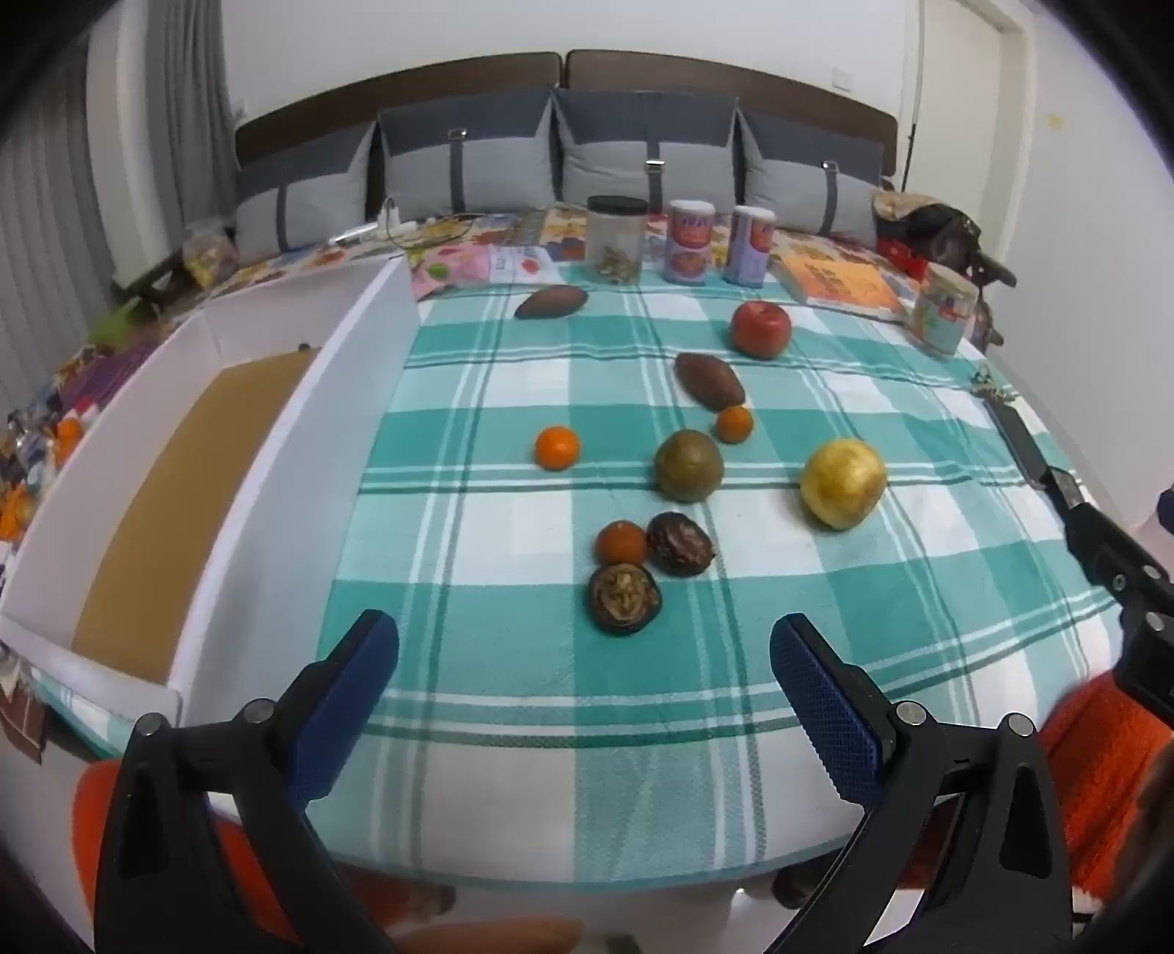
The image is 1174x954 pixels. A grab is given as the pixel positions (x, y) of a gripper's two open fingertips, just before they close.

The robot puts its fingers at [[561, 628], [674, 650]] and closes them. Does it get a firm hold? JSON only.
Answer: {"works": false, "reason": "slips"}

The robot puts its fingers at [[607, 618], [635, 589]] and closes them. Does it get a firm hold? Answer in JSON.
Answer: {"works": false, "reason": "too_narrow"}

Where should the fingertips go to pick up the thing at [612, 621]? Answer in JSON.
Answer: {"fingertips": [[569, 597], [678, 614]]}

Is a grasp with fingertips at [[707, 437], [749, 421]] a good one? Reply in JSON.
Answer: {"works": true}

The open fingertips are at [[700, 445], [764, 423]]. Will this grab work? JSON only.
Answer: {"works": true}

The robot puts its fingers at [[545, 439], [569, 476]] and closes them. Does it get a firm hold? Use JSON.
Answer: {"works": true}

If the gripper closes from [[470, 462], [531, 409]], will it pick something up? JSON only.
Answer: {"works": false, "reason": "misses"}

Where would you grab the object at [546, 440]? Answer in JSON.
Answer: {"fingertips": [[526, 487], [586, 428]]}

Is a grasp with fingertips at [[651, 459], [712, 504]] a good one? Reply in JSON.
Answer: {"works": true}

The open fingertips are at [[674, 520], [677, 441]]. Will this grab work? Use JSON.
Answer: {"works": true}

